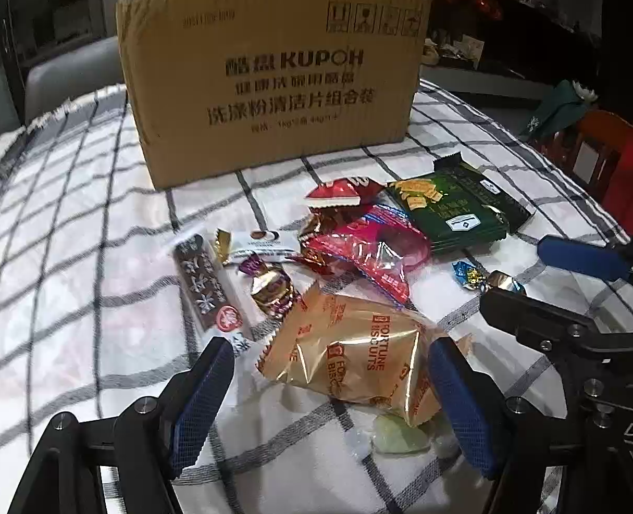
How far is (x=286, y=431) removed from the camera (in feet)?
0.406

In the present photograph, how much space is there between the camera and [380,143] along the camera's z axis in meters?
0.286

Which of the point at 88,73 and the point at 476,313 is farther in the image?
the point at 88,73

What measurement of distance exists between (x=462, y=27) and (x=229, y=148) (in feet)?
9.155

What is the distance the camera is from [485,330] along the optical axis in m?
0.157

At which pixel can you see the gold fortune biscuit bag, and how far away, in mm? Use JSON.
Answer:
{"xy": [355, 351], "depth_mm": 113}

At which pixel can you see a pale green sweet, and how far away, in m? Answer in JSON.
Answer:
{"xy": [399, 435], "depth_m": 0.115}

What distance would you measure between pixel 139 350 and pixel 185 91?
0.531 ft

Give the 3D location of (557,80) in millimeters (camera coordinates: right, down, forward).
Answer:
(2666, -1994, 2406)

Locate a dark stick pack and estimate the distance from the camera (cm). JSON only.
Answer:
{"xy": [207, 284], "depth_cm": 15.7}

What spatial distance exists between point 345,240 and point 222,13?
160 millimetres

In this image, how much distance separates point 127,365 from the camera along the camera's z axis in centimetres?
13.7

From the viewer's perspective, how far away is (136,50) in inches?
5.63

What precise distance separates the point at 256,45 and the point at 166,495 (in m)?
0.226

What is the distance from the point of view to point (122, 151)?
0.929 feet

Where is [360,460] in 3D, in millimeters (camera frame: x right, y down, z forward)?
(18, 86, 115)

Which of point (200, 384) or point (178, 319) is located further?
point (178, 319)

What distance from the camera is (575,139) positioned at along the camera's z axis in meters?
0.403

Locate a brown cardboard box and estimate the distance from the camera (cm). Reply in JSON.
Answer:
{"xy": [272, 86], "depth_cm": 20.3}

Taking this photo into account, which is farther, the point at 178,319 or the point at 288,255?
the point at 288,255

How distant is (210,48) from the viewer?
164 millimetres
